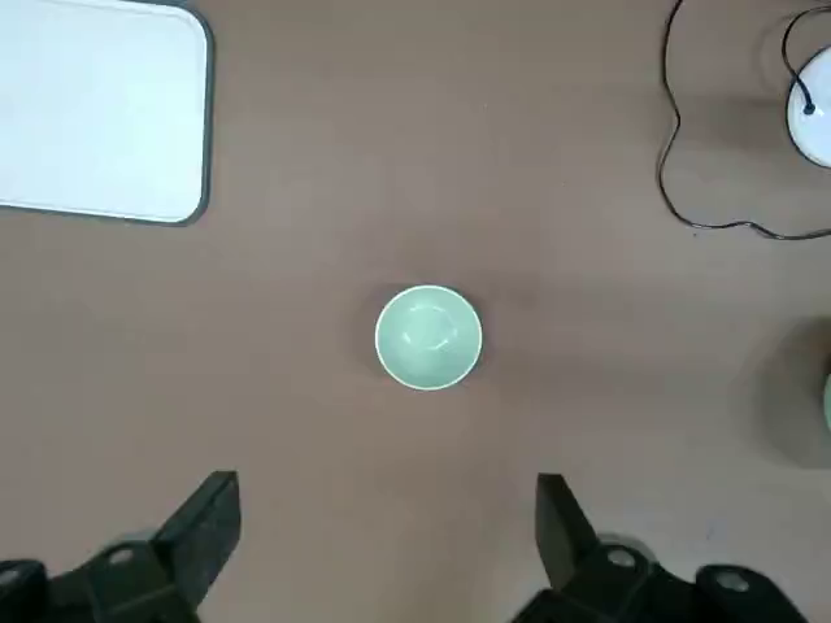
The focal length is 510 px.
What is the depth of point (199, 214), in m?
0.600
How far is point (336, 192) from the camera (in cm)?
59.5
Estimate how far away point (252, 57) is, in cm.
57.3
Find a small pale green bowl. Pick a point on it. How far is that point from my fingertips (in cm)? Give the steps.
Where the fingertips would meet: at (391, 482), depth: about 15.6 cm
Small pale green bowl: at (429, 330), depth: about 60.4 cm
Ahead = object depth - fingertip depth = 60.4 - 15.6 = 44.8 cm
Right of the fingertips: about 2.2 cm
Down from the fingertips: about -3.7 cm
Total distance = sqrt(ahead^2 + right^2 + down^2) = sqrt(44.8^2 + 2.2^2 + (-3.7)^2) = 45.0 cm
